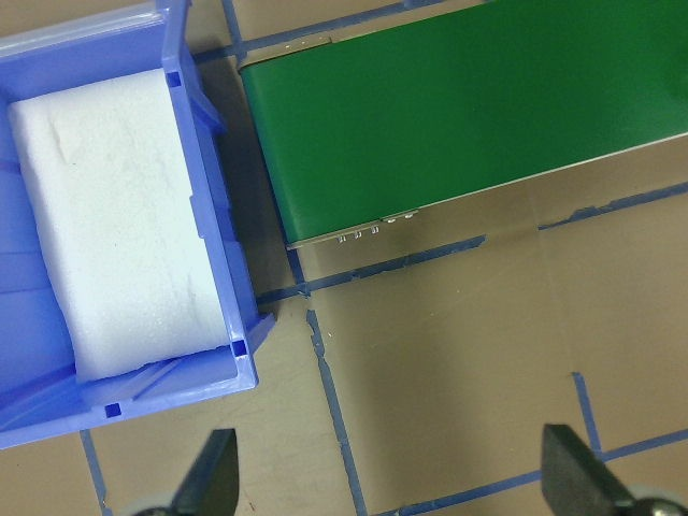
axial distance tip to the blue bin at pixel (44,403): 9 inches
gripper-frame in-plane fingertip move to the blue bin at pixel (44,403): Left 10 inches, down 3 inches
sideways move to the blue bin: Left 10 inches
